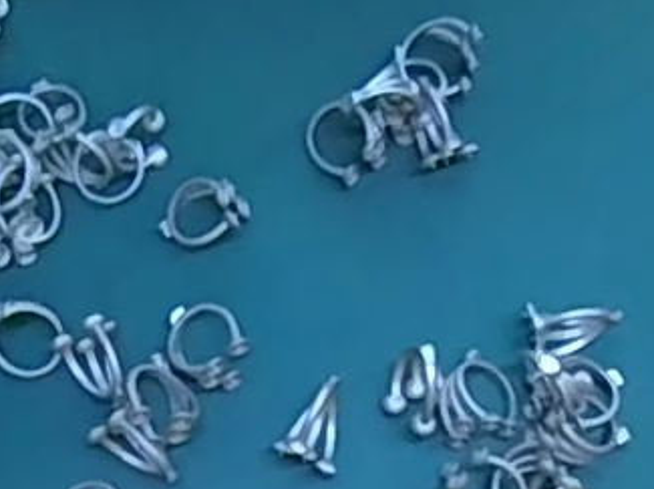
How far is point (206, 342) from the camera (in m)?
0.306
